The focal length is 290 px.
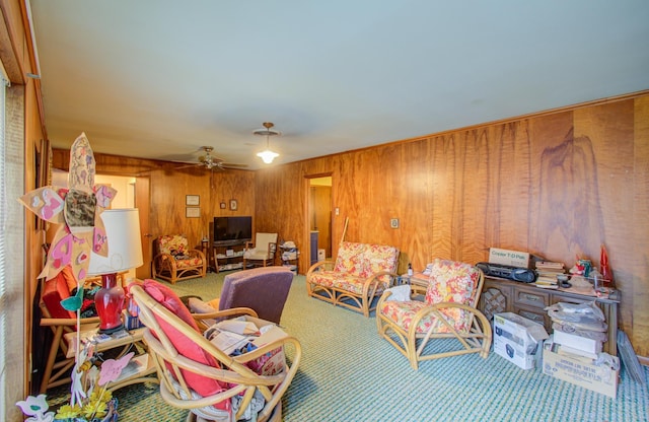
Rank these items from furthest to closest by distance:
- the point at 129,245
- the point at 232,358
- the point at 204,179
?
the point at 204,179
the point at 129,245
the point at 232,358

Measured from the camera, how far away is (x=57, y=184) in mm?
5535

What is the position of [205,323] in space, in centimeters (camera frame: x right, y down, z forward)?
(-106, 99, 254)

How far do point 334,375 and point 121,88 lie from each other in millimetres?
3240

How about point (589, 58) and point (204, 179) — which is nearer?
point (589, 58)

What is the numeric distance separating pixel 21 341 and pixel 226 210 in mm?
6132

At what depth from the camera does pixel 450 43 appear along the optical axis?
1943mm

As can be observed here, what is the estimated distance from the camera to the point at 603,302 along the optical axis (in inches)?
102

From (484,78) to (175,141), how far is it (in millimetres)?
4348

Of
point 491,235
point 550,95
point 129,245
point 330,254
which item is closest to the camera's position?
point 129,245

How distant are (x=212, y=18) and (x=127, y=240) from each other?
5.15ft

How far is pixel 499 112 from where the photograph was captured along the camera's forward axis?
10.8 feet

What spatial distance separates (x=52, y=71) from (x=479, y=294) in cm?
438

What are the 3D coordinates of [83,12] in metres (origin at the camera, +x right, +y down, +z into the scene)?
(-1.37, -1.13, 1.64)

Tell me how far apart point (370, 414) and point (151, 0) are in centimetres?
293

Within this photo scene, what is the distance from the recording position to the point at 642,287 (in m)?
2.76

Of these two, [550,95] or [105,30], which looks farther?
[550,95]

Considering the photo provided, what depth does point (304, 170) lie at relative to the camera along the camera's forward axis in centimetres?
642

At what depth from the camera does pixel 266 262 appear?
22.1 ft

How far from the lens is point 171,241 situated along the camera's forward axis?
6.22 m

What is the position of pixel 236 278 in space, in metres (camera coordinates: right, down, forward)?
(-0.75, 0.58, 2.46)

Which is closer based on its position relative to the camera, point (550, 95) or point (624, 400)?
point (624, 400)

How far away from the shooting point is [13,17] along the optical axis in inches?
48.2
